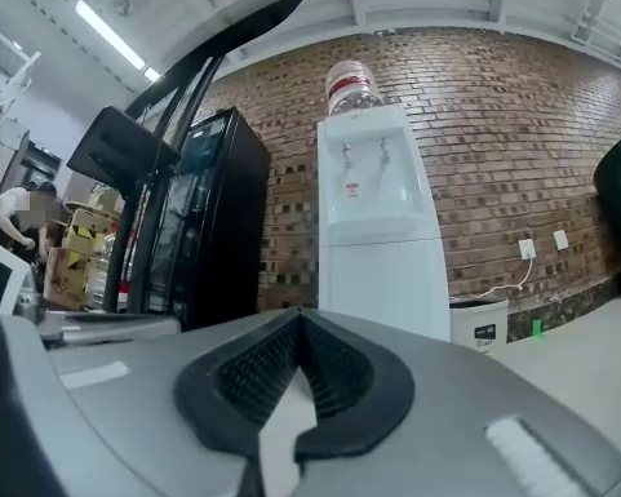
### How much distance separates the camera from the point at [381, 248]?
441 millimetres

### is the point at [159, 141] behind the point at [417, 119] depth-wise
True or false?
false

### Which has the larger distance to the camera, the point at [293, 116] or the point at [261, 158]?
the point at [293, 116]

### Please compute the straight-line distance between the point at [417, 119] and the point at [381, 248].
920 millimetres

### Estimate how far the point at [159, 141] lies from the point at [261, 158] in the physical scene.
637 millimetres

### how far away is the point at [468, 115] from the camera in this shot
776 millimetres

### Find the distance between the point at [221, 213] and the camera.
660 millimetres

